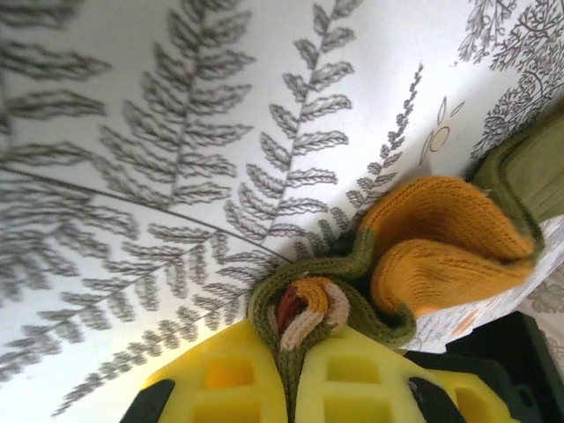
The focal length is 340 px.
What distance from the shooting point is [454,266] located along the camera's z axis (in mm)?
97

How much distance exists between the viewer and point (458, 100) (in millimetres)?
86

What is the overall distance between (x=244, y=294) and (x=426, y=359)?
0.075m

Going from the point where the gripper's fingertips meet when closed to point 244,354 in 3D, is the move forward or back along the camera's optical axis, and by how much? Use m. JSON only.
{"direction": "back", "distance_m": 0.022}

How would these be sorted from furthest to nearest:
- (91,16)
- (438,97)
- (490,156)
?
(490,156) > (438,97) > (91,16)

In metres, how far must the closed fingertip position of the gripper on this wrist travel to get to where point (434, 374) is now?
0.054

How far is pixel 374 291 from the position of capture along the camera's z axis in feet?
0.296

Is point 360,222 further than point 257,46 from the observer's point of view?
Yes

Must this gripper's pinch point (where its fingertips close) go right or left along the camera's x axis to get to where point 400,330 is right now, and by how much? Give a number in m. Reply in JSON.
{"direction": "right", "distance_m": 0.028}

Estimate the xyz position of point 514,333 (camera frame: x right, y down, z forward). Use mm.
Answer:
(93, 49, 137)

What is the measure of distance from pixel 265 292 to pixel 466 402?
8.1 centimetres

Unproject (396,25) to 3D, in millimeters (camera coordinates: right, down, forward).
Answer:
(20, -33, 60)

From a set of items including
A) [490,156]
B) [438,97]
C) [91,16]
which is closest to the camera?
[91,16]

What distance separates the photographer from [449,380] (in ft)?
0.362

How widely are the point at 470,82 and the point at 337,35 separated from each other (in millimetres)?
48

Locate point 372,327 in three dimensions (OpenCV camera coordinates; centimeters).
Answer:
(2.2, 2.9, 8.7)

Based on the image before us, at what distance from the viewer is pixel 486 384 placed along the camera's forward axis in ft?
0.370

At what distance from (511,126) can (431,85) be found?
0.059m

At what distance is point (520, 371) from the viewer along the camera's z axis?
13.0 cm

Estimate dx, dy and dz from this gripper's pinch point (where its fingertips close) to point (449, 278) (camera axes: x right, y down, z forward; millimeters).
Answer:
(47, -15, 7)

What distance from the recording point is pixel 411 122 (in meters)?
0.080

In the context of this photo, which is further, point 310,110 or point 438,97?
point 438,97

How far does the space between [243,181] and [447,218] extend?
69 mm

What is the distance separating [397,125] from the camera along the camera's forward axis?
0.255 ft

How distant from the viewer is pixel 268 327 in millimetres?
81

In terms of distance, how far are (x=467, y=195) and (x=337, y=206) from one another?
41 mm

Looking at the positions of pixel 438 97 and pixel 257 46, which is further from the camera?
pixel 438 97
